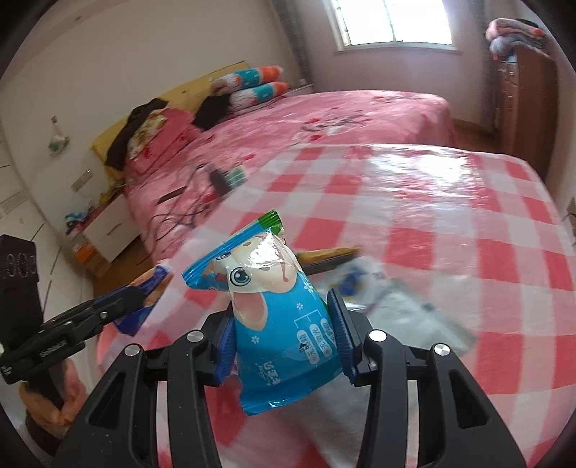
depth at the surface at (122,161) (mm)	1282
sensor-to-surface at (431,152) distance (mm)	334
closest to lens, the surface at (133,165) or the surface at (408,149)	surface at (408,149)
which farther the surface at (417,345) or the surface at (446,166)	surface at (446,166)
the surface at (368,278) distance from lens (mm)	179
